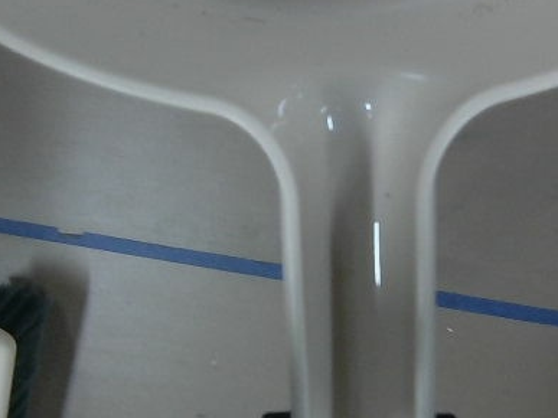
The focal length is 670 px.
Q: Given 20 cm, is the spot at pixel (214, 175) nearer the camera than that? Answer yes or no.
A: No.
Q: Given 7.5 cm, is the spot at pixel (341, 338) nearer the camera than that? Answer yes or no.
A: No.
Q: Given 20 cm, is the spot at pixel (313, 248) nearer the camera than that? Answer yes or no.
A: Yes.
Q: Given 20 cm, is the spot at pixel (312, 45) nearer the camera than that? Answer yes or no.
A: Yes.
